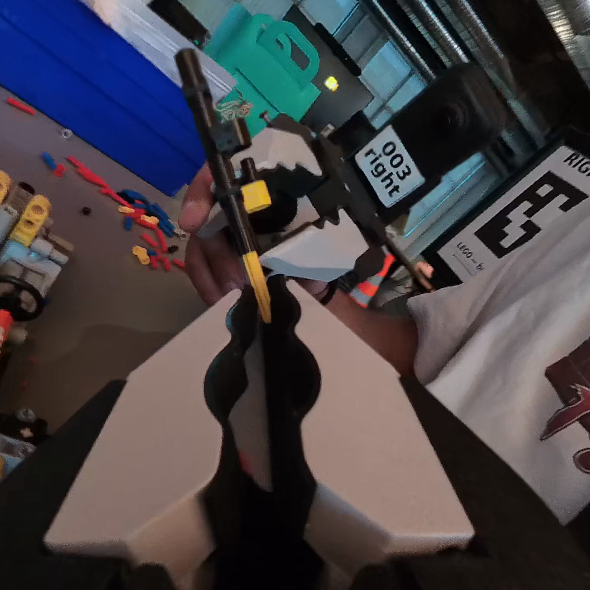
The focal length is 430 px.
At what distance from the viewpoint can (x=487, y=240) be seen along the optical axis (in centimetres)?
81.9

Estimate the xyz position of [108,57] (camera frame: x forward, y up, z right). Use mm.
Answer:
(407, 210, -170)

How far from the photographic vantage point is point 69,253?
265mm

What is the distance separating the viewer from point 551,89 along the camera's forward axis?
17.138 feet

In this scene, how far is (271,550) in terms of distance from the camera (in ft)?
0.676

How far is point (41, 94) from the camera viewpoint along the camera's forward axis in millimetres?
412

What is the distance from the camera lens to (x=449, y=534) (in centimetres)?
6.3

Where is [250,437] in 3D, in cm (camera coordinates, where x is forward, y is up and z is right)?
(27.6, -9.6, -3.0)

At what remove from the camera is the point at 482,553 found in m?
0.061

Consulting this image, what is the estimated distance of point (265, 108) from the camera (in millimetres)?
1356

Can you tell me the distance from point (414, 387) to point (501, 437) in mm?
258

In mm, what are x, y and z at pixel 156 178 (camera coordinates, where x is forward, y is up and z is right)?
(494, 126, -157)

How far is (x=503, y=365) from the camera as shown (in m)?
0.338
